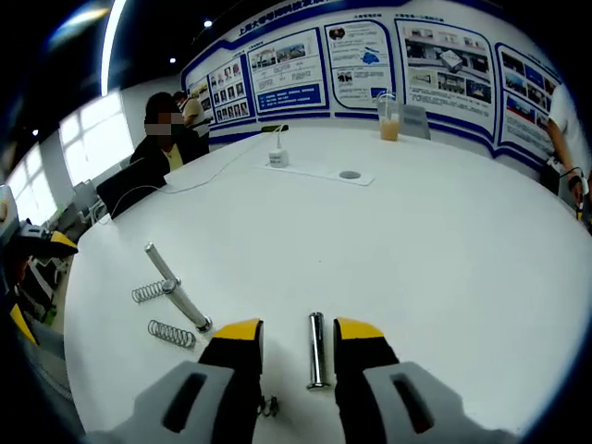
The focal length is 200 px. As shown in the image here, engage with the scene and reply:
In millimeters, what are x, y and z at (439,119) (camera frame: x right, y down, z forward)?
(1327, -1031, 1262)

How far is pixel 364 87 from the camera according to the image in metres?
1.517

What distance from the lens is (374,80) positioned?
1.414 metres

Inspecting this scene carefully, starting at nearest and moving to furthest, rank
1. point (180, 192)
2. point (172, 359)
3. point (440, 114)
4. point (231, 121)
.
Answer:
point (172, 359), point (180, 192), point (440, 114), point (231, 121)

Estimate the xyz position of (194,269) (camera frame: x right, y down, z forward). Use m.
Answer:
(-0.122, 0.048, 0.199)

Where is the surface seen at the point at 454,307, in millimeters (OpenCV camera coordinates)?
(137, 69, 120)

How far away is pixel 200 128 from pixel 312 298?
7.973 ft

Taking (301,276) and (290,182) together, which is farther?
(290,182)

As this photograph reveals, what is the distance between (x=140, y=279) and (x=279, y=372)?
21.8 cm

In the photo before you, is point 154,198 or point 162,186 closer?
point 154,198

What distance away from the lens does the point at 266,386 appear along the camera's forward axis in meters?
0.100

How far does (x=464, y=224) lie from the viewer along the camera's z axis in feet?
0.664

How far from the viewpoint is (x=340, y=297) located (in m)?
0.155

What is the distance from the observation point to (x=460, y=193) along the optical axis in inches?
10.58

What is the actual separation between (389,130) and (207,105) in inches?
152.16

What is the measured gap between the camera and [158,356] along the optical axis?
0.111 meters

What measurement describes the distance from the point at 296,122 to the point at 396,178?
2.364 metres

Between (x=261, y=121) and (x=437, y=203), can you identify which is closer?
(x=437, y=203)

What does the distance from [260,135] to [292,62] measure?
172.5 centimetres

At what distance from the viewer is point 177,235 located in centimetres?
26.2

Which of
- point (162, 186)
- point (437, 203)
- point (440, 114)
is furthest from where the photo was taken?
point (440, 114)

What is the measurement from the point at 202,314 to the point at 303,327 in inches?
3.73

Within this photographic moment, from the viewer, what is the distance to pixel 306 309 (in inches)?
5.91
